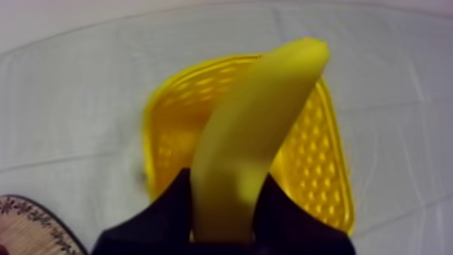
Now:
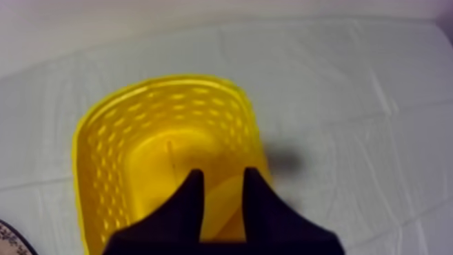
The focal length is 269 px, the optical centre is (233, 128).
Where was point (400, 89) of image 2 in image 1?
[433, 81]
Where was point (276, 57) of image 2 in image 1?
[329, 38]
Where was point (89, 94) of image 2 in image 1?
[138, 62]
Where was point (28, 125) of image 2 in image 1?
[64, 95]
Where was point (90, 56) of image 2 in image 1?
[136, 21]
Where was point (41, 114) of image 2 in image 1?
[79, 83]
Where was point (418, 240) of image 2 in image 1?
[437, 222]
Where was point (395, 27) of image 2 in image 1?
[431, 20]
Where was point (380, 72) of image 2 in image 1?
[417, 62]
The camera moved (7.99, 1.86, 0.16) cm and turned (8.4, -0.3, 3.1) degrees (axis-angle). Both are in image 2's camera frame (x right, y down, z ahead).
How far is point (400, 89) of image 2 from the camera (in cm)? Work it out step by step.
Same point in image 1: (433, 81)
Lens distortion: too large to triangulate
Estimated depth ≈ 40.1 cm
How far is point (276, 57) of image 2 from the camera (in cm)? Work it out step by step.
Same point in image 1: (329, 38)
Lens distortion: too large to triangulate
Estimated depth ≈ 39.5 cm
